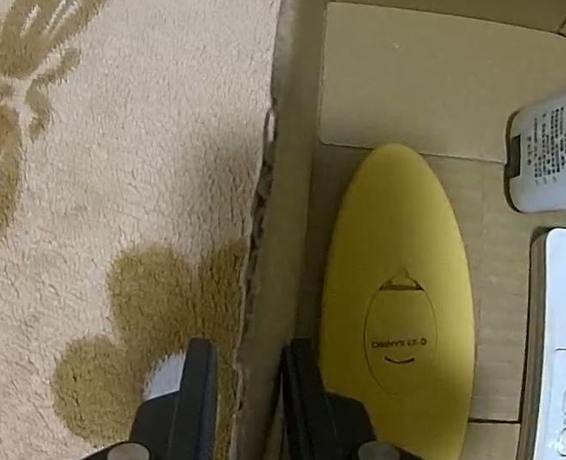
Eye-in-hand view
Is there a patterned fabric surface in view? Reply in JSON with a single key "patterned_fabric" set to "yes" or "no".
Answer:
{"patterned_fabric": "yes"}
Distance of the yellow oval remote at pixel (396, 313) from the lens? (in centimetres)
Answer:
17.9 cm
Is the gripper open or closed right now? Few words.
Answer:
Open, jaws apart
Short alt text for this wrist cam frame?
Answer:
Gripper at the edge of a cardboard box
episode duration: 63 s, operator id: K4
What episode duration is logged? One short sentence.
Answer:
The logged episode duration is 63 s.
